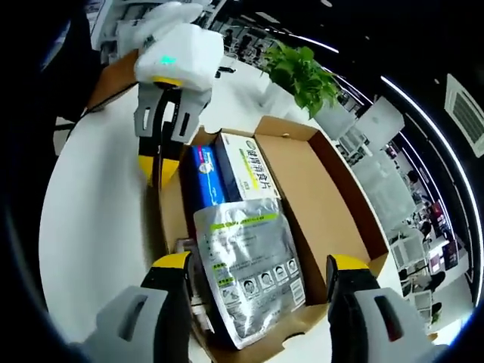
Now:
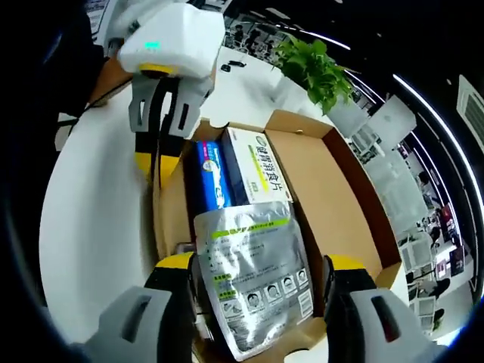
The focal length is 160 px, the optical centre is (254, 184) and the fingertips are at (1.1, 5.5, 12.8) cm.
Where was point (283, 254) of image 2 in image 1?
[273, 245]
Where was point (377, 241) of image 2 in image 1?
[364, 236]
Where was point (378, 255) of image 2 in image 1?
[366, 249]
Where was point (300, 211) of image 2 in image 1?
[288, 207]
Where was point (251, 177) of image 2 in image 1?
[243, 177]
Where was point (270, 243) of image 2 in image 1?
[261, 235]
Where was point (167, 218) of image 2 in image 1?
[166, 215]
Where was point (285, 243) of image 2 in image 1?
[275, 235]
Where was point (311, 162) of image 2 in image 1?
[297, 164]
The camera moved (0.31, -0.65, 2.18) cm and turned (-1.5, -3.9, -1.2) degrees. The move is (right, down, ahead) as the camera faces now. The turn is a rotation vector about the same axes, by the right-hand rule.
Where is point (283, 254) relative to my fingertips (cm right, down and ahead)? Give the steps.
Match in image 1: (273, 245)
Lens distortion: too large to triangulate
Depth by eye ≈ 15.3 cm
Right of the camera ≈ 3.0 cm
Down from the camera ≈ 7.3 cm
Offset = (right, down, depth) - fingertips = (3.0, 7.3, 15.3) - (1.1, 5.5, 12.8) = (1.9, 1.8, 2.5) cm
Would the fingertips close on that exact spot? no
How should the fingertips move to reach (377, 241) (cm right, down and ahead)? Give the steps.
Match in image 1: (364, 236)
Lens distortion: too large to triangulate
Depth by eye ≈ 20.6 cm
Right of the camera ≈ 21.8 cm
Down from the camera ≈ 10.1 cm
Offset = (right, down, depth) - fingertips = (21.8, 10.1, 20.6) - (1.1, 5.5, 12.8) = (20.7, 4.6, 7.8) cm
Would the fingertips close on that exact spot? no
